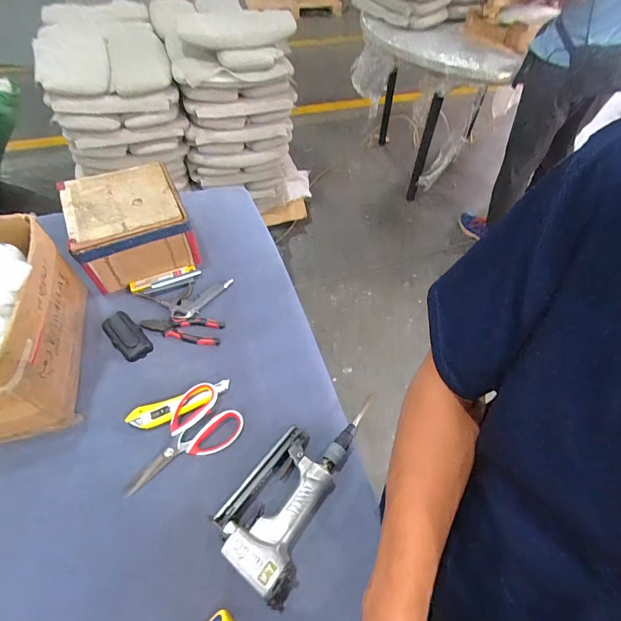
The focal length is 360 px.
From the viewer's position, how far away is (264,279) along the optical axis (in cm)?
79.8

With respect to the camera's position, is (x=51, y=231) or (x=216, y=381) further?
(x=51, y=231)

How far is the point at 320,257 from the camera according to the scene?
1.880 meters

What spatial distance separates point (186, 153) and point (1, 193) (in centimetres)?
107.8

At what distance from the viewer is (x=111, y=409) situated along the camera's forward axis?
24.09 inches

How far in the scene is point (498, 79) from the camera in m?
1.391

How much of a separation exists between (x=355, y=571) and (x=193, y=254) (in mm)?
637

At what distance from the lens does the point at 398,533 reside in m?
0.300

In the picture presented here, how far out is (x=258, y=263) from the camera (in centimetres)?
82.1

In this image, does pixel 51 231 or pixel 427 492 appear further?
pixel 51 231

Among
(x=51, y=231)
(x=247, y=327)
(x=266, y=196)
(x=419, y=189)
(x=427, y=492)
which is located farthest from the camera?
(x=419, y=189)

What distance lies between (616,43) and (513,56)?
326mm

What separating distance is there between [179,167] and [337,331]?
988 millimetres

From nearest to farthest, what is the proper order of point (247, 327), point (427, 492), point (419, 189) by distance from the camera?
point (427, 492) → point (247, 327) → point (419, 189)

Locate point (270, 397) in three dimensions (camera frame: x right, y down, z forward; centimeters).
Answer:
(-7.2, 15.4, 64.4)

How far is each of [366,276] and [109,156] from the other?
1.212 metres

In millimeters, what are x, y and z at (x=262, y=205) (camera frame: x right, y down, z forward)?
(-240, -528, 1837)

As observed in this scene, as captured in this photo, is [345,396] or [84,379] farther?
[345,396]

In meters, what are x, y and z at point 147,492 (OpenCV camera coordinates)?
(-0.241, 0.269, 0.538)

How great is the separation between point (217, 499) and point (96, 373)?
1.039ft

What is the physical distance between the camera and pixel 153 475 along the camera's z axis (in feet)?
1.807

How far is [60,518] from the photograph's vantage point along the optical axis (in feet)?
1.692

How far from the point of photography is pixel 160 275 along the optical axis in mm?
767
